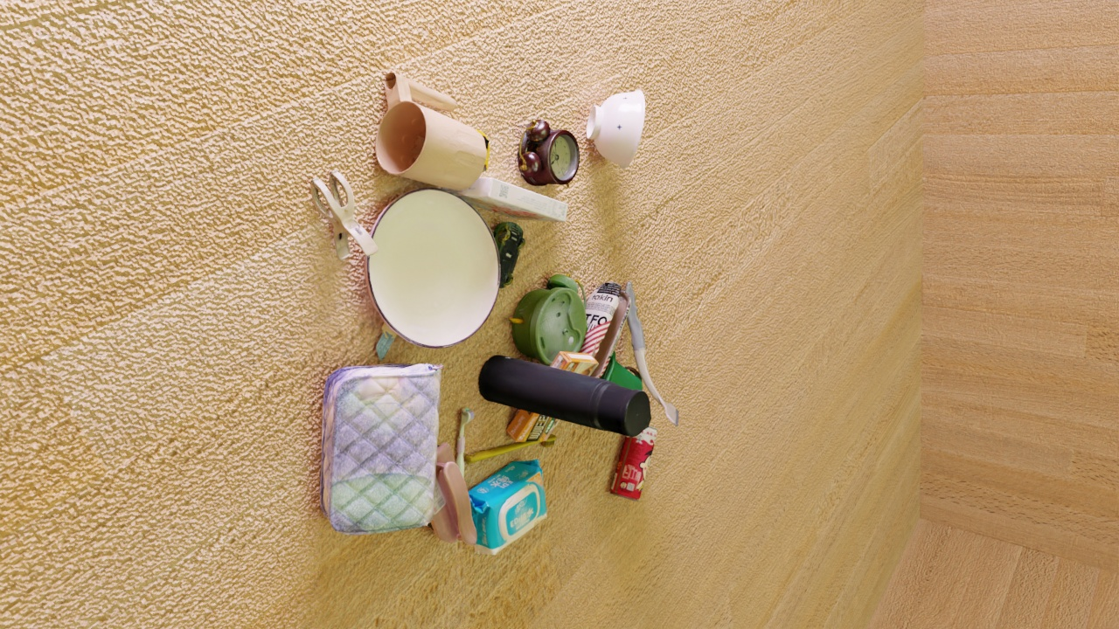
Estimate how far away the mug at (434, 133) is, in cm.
93.9
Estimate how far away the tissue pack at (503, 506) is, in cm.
115.1
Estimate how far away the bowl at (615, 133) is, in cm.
120.3
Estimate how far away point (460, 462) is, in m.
1.088
